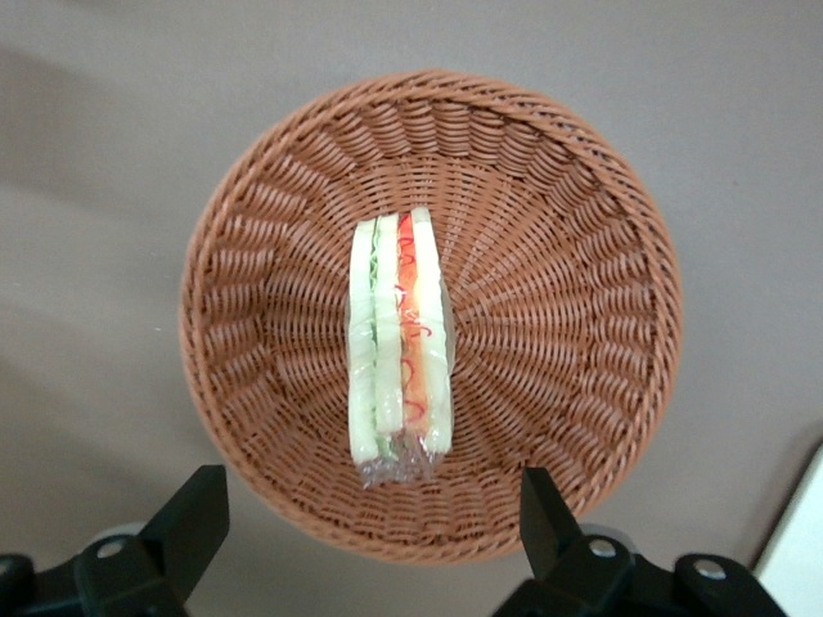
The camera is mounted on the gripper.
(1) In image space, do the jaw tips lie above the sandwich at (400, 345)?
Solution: no
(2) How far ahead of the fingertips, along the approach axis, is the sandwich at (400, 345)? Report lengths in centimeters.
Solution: 8.2
